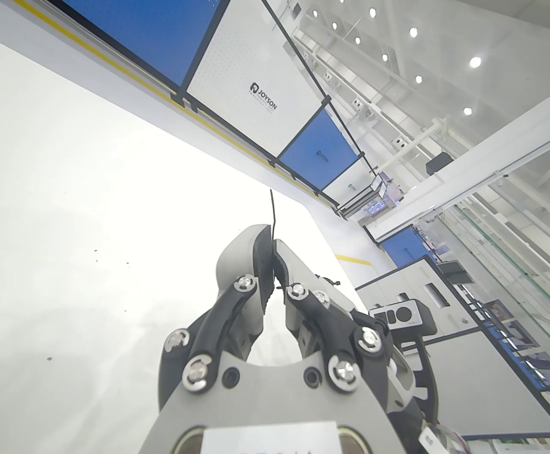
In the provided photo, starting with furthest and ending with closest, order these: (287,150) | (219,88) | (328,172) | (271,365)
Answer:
(328,172) → (287,150) → (219,88) → (271,365)

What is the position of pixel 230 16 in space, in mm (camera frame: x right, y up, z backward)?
(-327, 1732, -1469)

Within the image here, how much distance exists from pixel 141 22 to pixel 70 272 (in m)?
2.18

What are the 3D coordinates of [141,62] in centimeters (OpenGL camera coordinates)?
(-107.6, 144.4, -154.7)

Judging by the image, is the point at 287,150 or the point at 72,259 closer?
the point at 72,259

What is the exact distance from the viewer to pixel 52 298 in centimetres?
15.0

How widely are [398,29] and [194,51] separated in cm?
410.3

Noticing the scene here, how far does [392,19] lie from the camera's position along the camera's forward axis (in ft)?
10.90

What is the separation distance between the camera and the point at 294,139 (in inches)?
96.71

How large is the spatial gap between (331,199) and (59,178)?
373.2 centimetres

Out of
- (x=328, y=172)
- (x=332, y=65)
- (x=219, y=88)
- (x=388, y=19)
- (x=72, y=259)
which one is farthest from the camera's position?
(x=332, y=65)

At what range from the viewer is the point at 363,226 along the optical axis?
4.37 meters

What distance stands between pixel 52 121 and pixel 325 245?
647mm

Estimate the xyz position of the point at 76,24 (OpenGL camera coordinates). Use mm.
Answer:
(-1398, 1530, -1287)

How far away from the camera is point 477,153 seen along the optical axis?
9.935 ft

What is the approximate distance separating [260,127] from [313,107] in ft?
2.13

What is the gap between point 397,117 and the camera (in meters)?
4.39

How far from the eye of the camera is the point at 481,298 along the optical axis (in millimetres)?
3606

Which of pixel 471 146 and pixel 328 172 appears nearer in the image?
pixel 328 172

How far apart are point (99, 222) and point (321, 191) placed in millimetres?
3421

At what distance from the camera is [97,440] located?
12.5 cm

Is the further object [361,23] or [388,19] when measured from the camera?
[361,23]

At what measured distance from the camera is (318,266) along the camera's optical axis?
0.53m
